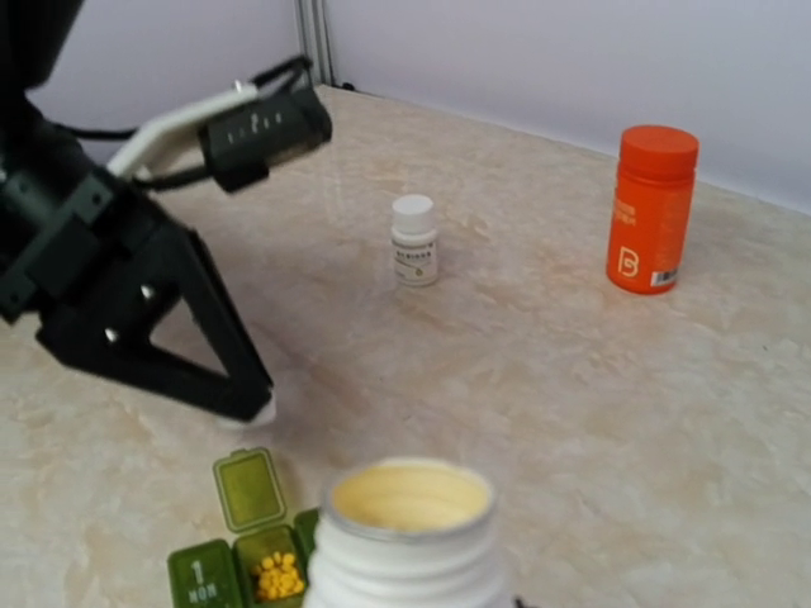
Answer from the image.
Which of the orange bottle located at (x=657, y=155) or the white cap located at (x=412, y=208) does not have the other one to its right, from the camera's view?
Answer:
the orange bottle
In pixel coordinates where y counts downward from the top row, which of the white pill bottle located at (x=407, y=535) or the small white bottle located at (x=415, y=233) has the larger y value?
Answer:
the white pill bottle
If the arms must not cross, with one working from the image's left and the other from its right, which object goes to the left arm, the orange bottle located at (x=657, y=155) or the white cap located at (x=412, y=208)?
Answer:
the white cap
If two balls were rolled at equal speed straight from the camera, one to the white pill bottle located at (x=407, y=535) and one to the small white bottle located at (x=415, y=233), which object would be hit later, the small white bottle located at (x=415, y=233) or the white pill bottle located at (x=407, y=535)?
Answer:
the small white bottle
